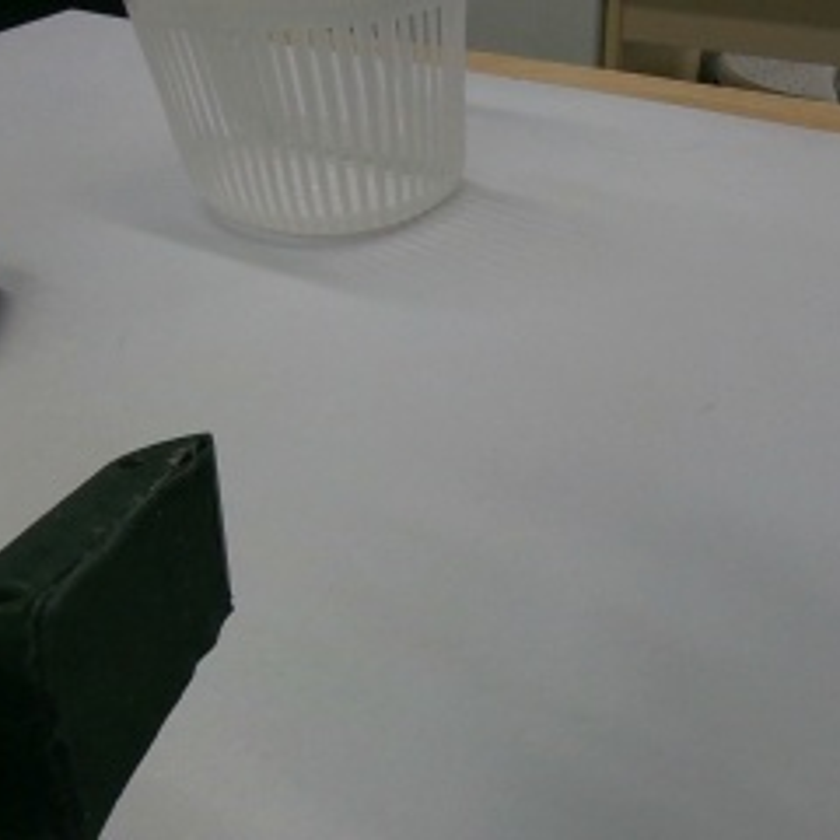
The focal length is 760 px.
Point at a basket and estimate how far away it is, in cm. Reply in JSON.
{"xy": [302, 106], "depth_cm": 27.4}
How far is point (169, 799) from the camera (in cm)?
15.1
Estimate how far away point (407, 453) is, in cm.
22.0
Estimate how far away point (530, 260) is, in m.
0.295
